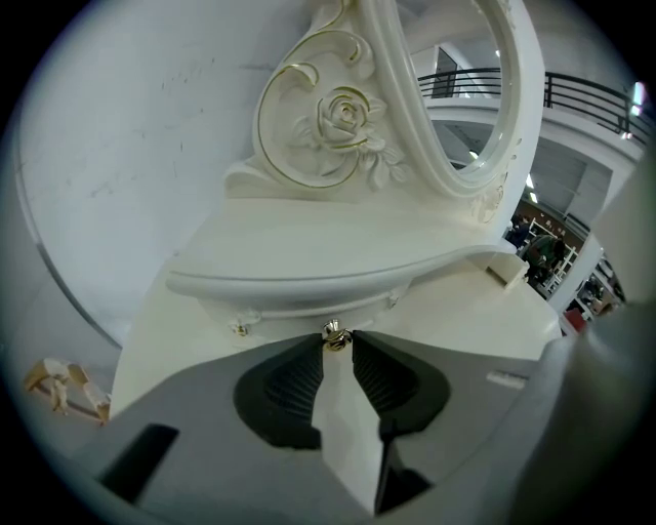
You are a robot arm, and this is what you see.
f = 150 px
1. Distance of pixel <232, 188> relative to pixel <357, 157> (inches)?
6.0 in
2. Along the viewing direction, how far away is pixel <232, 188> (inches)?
5.9 in
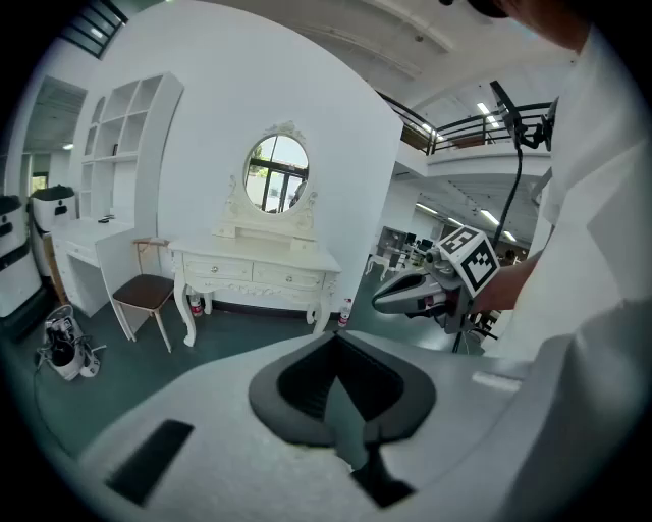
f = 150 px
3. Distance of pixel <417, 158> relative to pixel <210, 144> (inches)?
160.4 in
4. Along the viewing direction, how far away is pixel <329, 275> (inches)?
38.3 in
